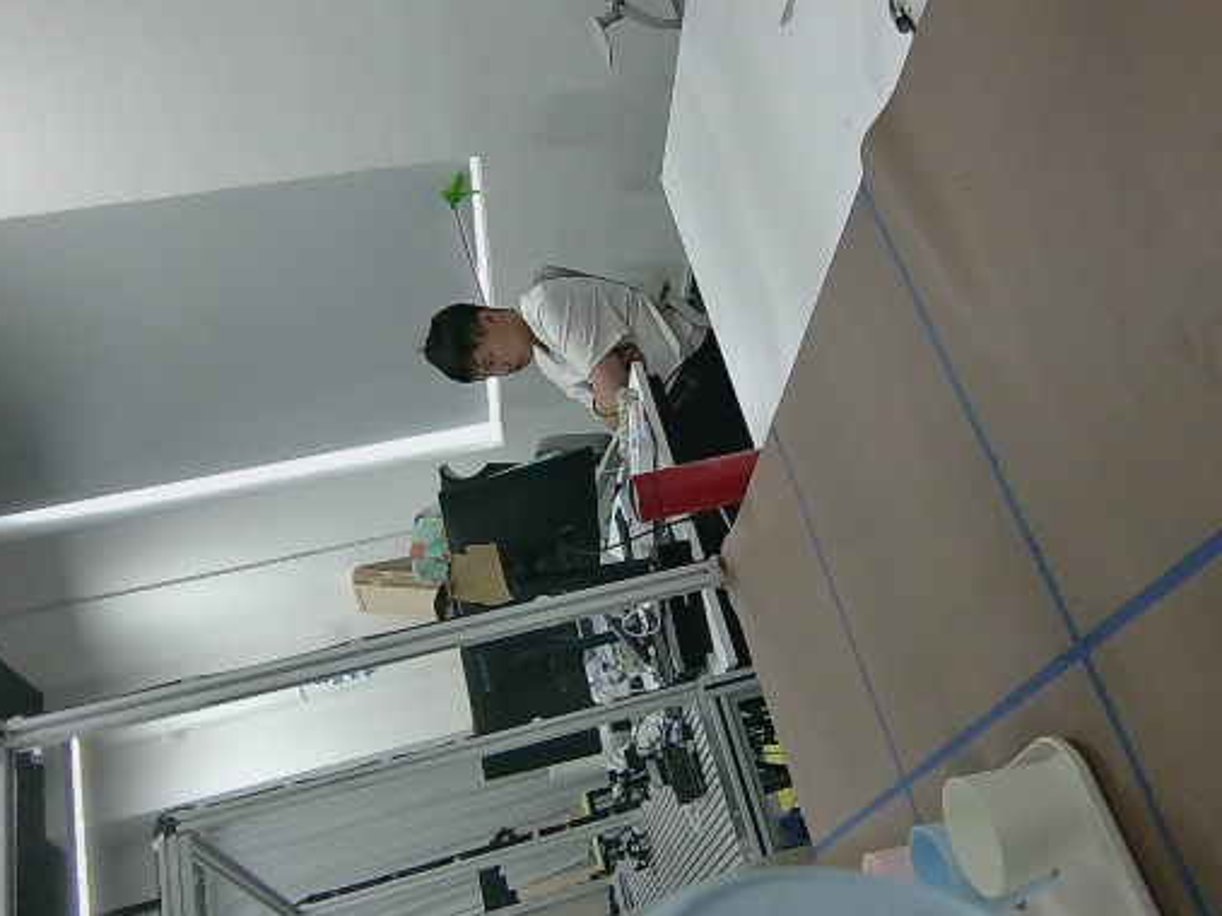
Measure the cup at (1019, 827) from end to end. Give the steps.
True size ≈ 9.8 cm
Endpoints: (950, 843), (1093, 812)
Apparent size = √((1093 − 950)² + (843 − 812)²) = 146 px
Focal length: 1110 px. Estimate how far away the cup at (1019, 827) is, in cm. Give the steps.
Depth = focal length × true size ÷ apparent size = 1110 × 9.8 ÷ 146 = 74.5 cm
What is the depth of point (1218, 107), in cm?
51.2
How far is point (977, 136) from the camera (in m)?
0.713
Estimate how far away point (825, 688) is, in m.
1.231
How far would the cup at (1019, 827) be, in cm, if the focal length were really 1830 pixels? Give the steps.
Depth = focal length × true size ÷ apparent size = 1830 × 9.8 ÷ 146 = 122.8 cm
